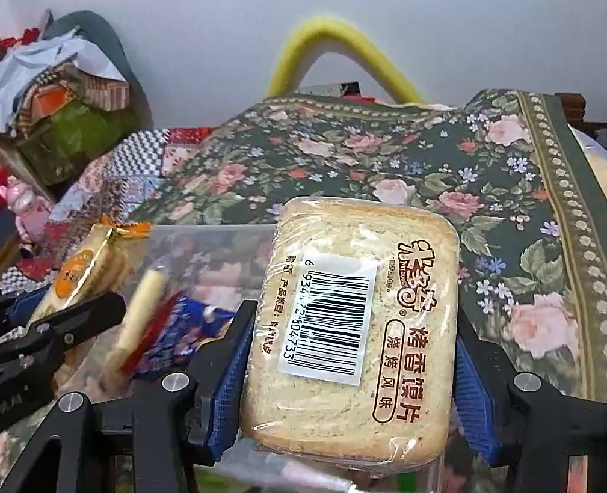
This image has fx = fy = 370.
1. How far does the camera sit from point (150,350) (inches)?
9.2 inches
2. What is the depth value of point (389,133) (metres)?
0.538 metres
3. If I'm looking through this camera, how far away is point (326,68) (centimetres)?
127.5 centimetres
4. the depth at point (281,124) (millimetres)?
570 millimetres
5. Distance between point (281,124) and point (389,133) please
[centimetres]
17.2 centimetres
